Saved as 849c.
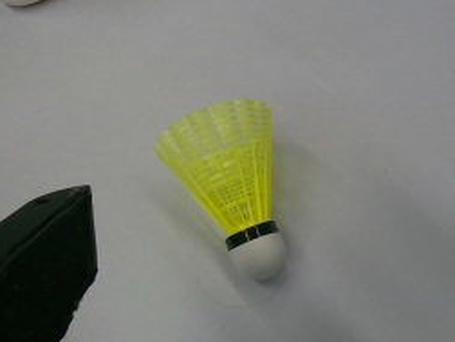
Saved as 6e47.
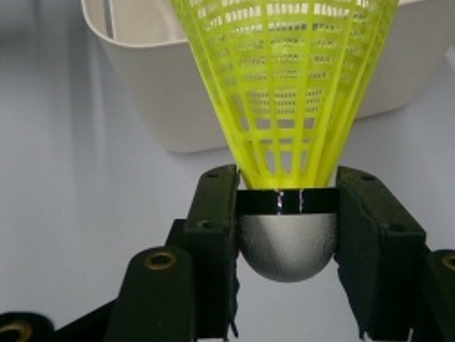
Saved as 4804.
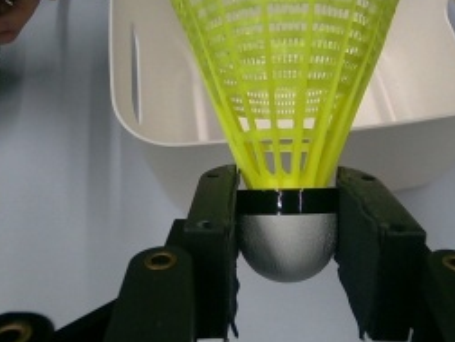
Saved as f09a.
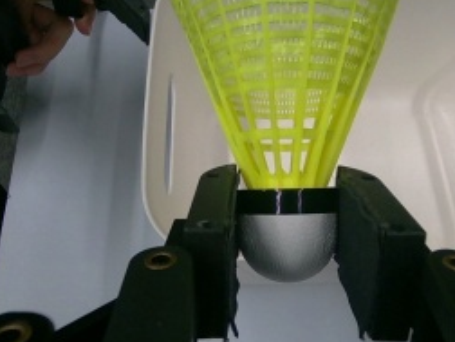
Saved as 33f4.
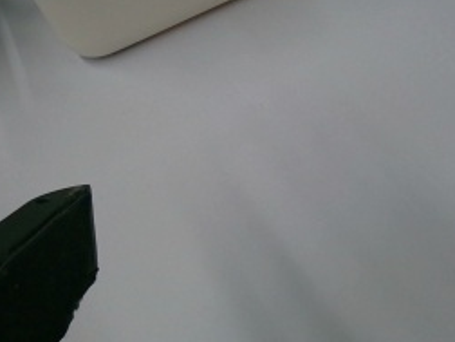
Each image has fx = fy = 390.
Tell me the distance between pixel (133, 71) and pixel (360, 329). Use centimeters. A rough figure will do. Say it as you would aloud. Twenty-six centimetres.
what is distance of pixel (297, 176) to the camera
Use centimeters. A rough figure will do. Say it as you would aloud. Twenty-four centimetres.
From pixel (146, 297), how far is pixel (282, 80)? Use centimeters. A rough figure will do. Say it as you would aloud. Eighteen centimetres.
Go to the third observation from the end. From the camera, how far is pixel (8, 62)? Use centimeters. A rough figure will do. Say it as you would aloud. Forty-one centimetres.
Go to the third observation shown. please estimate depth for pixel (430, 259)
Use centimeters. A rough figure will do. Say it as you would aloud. Seven centimetres.
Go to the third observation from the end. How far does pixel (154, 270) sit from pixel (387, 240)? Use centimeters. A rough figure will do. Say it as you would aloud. Four centimetres.
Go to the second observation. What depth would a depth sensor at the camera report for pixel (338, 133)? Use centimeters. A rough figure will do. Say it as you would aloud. Nine centimetres.
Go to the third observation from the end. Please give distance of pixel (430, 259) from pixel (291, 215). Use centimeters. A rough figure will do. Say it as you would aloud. Three centimetres.
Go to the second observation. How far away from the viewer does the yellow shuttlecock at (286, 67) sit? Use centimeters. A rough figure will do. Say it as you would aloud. Nine centimetres.
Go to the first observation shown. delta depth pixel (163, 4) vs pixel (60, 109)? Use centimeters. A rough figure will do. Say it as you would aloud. Five centimetres.
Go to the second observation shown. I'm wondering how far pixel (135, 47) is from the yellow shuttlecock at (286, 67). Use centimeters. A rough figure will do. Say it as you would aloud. Fourteen centimetres.
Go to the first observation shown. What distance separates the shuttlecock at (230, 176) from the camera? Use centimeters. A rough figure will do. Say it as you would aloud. Eighteen centimetres.
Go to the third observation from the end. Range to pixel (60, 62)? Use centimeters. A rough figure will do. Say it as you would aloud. Forty-one centimetres.
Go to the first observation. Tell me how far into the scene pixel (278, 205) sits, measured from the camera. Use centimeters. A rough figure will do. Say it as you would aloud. Twenty-one centimetres.
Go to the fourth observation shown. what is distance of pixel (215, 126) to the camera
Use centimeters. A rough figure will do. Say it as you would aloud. Thirty-five centimetres.
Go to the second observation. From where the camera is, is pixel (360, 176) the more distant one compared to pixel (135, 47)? No.
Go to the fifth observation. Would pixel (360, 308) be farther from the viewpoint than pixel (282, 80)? No.
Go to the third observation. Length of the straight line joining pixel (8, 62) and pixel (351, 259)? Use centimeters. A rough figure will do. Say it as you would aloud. Forty-three centimetres.
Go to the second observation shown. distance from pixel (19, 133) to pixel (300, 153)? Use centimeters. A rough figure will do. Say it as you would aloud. Thirty-four centimetres.
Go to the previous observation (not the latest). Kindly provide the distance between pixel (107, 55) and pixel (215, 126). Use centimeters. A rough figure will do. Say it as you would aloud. Fourteen centimetres.
